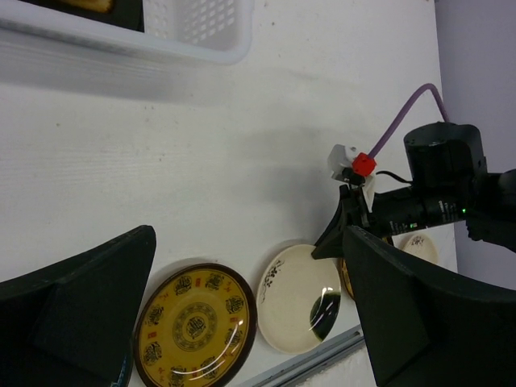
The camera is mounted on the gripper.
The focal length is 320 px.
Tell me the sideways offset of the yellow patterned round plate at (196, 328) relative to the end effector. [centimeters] It's 6.8cm to the left.
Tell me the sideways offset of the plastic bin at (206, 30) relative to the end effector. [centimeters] It's 4.9cm to the left.
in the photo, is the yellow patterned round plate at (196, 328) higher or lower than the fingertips The yellow patterned round plate at (196, 328) is lower in the photo.
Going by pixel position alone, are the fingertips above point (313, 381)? Yes.
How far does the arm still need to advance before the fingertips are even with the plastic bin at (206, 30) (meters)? 0.253m.
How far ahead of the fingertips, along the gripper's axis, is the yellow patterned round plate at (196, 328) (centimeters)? About 3.1cm along the axis.
